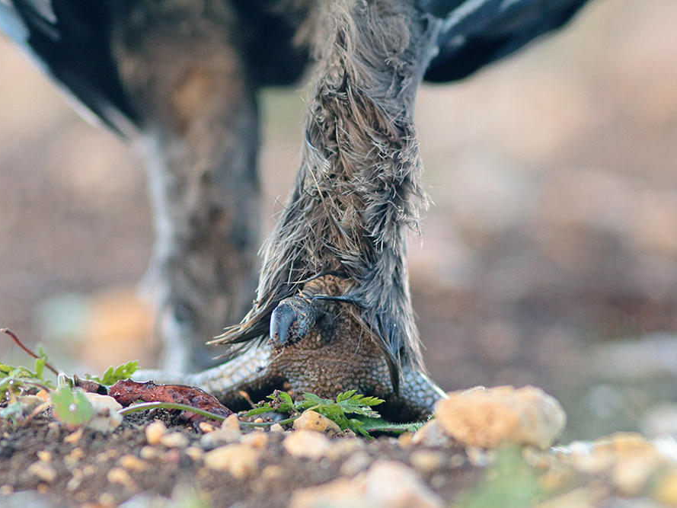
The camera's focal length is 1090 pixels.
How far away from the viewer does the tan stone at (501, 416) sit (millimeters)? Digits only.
372
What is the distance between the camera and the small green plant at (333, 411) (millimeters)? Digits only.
426
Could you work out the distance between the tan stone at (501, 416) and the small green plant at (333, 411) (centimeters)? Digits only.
7.8
